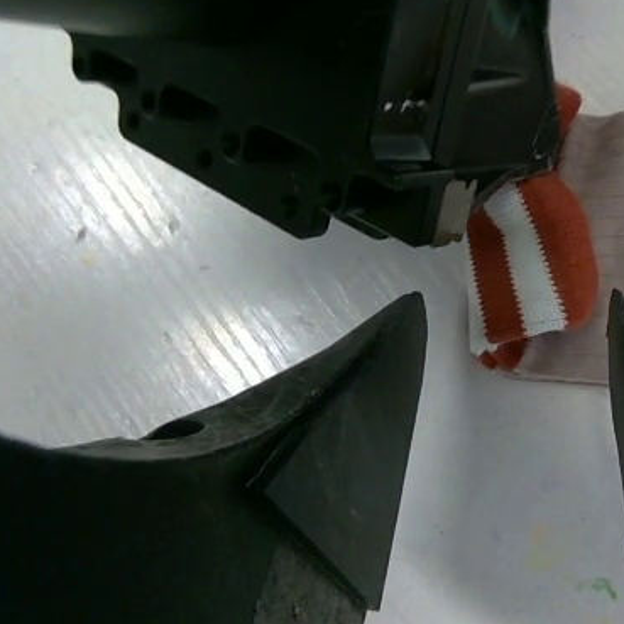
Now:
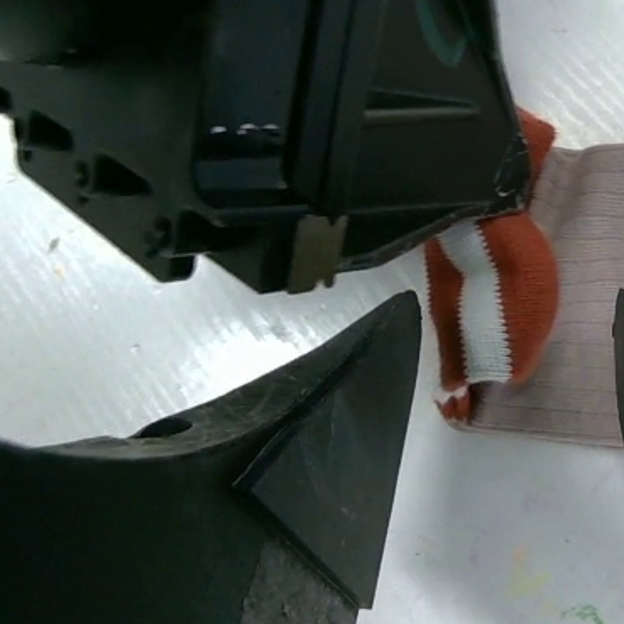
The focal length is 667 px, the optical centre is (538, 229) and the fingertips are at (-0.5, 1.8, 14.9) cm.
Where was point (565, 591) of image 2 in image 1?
[582, 563]
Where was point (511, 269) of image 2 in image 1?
[548, 226]
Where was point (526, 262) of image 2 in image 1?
[561, 219]
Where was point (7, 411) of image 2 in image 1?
[36, 397]
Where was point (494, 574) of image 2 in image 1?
[516, 547]
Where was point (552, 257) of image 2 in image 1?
[583, 214]
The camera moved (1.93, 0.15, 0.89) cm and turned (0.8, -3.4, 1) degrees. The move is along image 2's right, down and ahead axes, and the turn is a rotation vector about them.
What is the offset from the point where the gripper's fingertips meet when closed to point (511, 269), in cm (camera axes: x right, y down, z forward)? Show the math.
Match in image 1: (548, 226)
Lens distortion: small
Corrected for the turn = (548, 226) rotated by (-0.8, 3.4, -1) degrees = (588, 235)
Shift in x = 588 - 511 = 77 px
Pixels from centre = 588 - 538 = 50 px
Depth = (focal length · move right - pixels from centre · move ahead) / shift = (667 · 1.93 - 50 · 0.89) / 77 = (1287.31 - 44.5) / 77 = 1242.81 / 77 = 16.1 cm
Right of the camera = (x - centre x) · depth / focal length = (511 - 538) · 16.1 / 667 = -0.7 cm
Down from the camera = (y - centre y) · depth / focal length = (269 - 229) · 16.1 / 667 = 1.0 cm
From the fingertips = (right, down, depth) - fingertips = (-0.7, 1.0, 16.1) - (-0.5, 1.8, 14.9) = (-0.2, -0.8, 1.2) cm
Would the fingertips close on that exact spot? maybe
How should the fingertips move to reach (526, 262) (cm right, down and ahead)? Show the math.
Match in image 1: (561, 219)
Lens distortion: small
Corrected for the turn = (561, 219) rotated by (-0.8, 3.4, -1) degrees = (601, 228)
Shift in x = 601 - 526 = 75 px
Pixels from centre = 601 - 538 = 63 px
Depth = (focal length · move right - pixels from centre · move ahead) / shift = (667 · 1.93 - 63 · 0.89) / 75 = (1287.31 - 56.07) / 75 = 1231.24 / 75 = 16.4 cm
Right of the camera = (x - centre x) · depth / focal length = (526 - 538) · 16.4 / 667 = -0.3 cm
Down from the camera = (y - centre y) · depth / focal length = (262 - 229) · 16.4 / 667 = 0.8 cm
From the fingertips = (right, down, depth) - fingertips = (-0.3, 0.8, 16.4) - (-0.5, 1.8, 14.9) = (0.2, -1.0, 1.5) cm
Would the fingertips close on that exact spot? no
